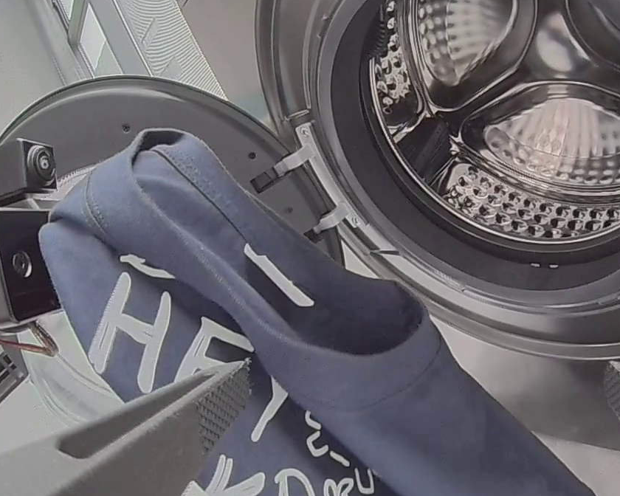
Input: How far is point (288,94) from me, looking through this camera (mm)? Just the number.
Output: 375
Input: How far from the camera would you say point (238,130) is (mm)? Just the number.
Output: 373
Input: In this image, which is closer: point (119,35) or point (443,121)?
Output: point (443,121)
Input: So which is further, point (369,15) or point (593,35)?
Output: point (593,35)
Input: what is distance of point (584,468) to the camera
Answer in mm. Just the number.
Output: 407
